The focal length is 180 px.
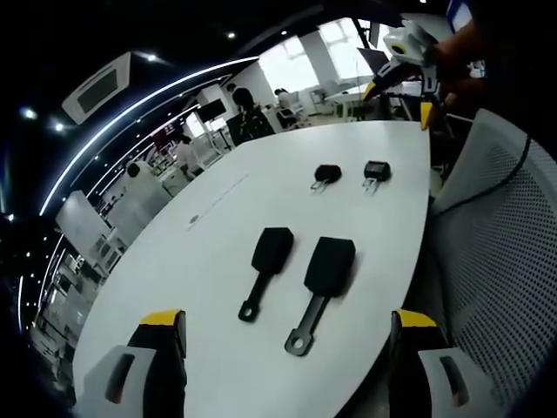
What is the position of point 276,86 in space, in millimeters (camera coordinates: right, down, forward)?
(-262, -3679, 4009)

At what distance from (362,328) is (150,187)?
149.5 centimetres

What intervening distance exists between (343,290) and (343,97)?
2223mm

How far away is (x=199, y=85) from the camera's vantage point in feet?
13.921

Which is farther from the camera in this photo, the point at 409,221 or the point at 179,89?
the point at 179,89

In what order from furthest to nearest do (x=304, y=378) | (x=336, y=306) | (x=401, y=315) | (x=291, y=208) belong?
(x=291, y=208)
(x=336, y=306)
(x=304, y=378)
(x=401, y=315)

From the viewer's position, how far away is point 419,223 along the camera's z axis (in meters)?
0.232

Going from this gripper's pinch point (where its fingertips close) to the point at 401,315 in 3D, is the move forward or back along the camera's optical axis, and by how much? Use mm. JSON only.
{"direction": "back", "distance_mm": 31}

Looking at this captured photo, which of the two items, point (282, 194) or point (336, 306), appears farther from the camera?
point (282, 194)

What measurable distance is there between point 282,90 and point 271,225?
15.416 ft

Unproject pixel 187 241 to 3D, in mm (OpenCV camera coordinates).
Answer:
(-284, 55, 477)

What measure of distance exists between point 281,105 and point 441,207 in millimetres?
4475

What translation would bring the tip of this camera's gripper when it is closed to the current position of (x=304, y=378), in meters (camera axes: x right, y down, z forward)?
(0.017, 0.117, 0.037)

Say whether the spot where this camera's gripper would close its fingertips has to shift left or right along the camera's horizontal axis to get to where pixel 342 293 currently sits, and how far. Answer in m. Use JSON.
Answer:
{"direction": "right", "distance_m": 0.069}

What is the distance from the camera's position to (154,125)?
4298 mm

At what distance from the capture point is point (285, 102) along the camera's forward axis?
144.65 inches

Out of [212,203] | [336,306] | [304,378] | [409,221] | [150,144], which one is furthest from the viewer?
[150,144]

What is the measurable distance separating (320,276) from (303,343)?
87 millimetres

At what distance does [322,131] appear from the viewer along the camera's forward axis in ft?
2.344

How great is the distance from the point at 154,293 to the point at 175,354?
45.4 cm

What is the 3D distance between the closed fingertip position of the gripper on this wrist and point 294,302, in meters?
0.128

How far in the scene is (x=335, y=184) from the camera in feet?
1.282

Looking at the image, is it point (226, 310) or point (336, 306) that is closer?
point (336, 306)

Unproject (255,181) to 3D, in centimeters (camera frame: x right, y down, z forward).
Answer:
(-9.7, -13.0, 57.0)

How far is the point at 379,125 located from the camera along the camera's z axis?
555mm

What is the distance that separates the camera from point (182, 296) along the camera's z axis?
32.4 cm

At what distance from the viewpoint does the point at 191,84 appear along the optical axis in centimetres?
389.8
